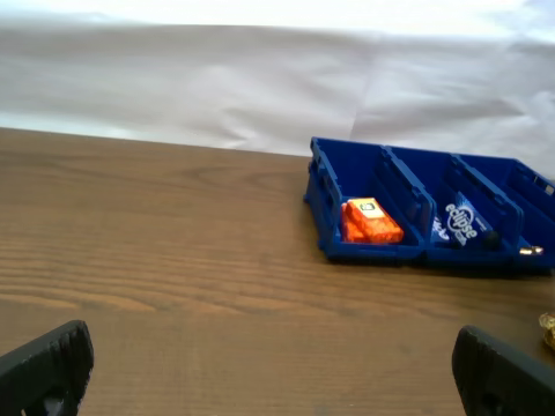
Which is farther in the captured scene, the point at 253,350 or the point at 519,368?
the point at 253,350

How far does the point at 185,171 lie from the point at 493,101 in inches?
19.22

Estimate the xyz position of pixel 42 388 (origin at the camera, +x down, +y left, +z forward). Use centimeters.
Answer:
(4.0, 5.2, 8.0)

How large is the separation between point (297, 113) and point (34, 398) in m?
0.547

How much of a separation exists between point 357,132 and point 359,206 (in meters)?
0.231

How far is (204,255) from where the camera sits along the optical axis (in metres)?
0.384

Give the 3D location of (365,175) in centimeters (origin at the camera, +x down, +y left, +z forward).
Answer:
(-4.5, -11.9, 51.2)

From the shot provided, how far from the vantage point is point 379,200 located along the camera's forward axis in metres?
0.475

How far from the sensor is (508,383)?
0.072 meters

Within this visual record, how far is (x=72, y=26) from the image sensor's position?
50.2 centimetres

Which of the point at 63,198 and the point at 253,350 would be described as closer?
the point at 253,350

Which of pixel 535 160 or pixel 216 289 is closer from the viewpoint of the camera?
pixel 216 289

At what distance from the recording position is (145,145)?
23.18 inches

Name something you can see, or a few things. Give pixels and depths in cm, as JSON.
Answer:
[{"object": "blue-and-white candy", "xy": [461, 220], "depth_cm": 42.6}]

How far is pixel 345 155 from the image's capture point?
0.500 m

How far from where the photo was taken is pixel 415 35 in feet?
1.744

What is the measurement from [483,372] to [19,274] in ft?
1.200

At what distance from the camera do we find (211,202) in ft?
1.549
